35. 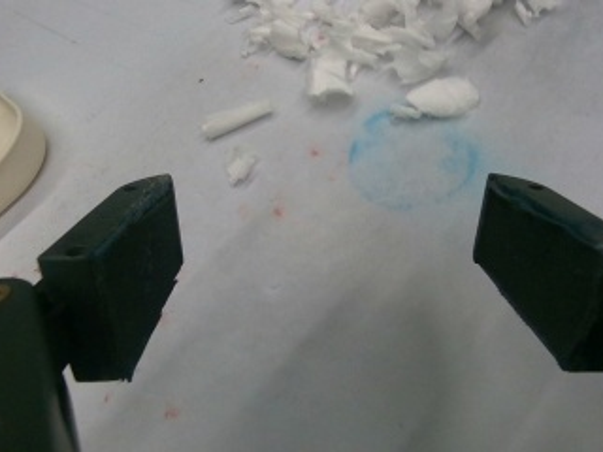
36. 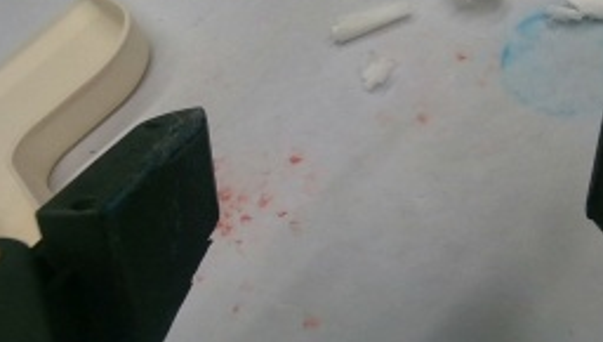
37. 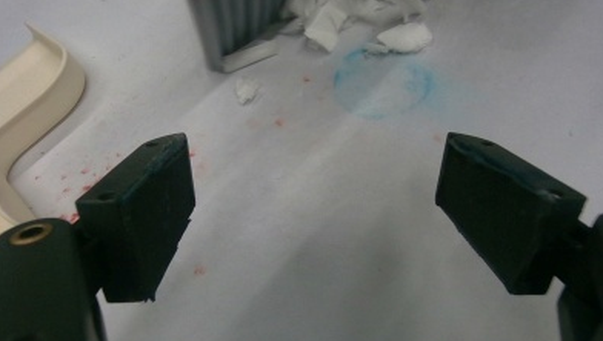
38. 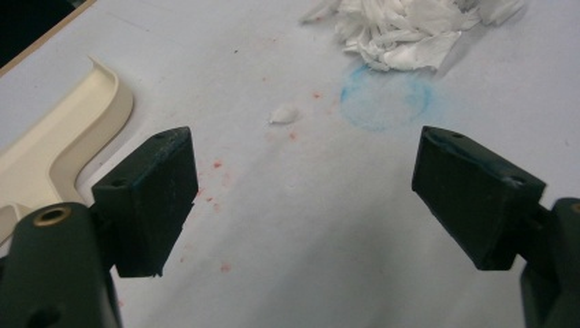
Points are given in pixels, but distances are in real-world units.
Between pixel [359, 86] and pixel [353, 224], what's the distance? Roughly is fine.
Roughly 80 mm in a straight line.

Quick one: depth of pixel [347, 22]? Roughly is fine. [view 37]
About 187 mm.

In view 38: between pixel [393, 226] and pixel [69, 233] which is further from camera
Pixel [393, 226] is farther.

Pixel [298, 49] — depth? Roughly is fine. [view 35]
Roughly 195 mm.

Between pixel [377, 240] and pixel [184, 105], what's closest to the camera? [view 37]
Pixel [377, 240] is nearer the lens.

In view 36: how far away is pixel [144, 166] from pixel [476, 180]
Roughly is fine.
I get 100 mm.

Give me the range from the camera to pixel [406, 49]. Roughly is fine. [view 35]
Roughly 173 mm.

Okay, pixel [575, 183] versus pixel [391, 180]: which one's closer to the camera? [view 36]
Closer: pixel [575, 183]

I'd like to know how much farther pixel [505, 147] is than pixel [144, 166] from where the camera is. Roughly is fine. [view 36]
Roughly 66 mm farther from the camera.

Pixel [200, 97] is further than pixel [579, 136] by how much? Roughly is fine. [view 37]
About 54 mm.

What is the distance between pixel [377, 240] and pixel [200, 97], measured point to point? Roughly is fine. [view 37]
The distance is about 120 mm.

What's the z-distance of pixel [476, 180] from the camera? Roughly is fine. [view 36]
The camera is 148 mm from pixel [476, 180].

